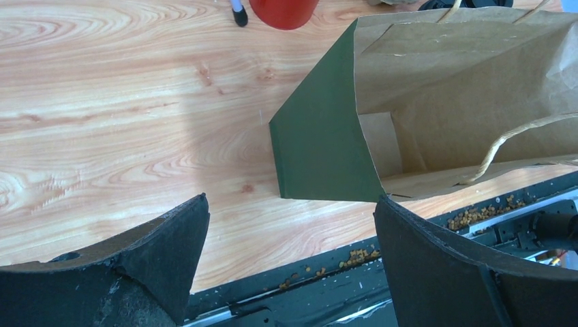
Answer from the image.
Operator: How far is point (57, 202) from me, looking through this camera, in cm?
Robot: about 34.9 cm
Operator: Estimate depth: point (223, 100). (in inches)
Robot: about 16.4 in
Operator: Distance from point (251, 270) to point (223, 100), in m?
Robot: about 0.240 m
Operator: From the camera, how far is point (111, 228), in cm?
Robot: about 36.1 cm
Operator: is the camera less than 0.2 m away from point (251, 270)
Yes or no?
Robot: no
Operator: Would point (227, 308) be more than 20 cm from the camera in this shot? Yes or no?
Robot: yes
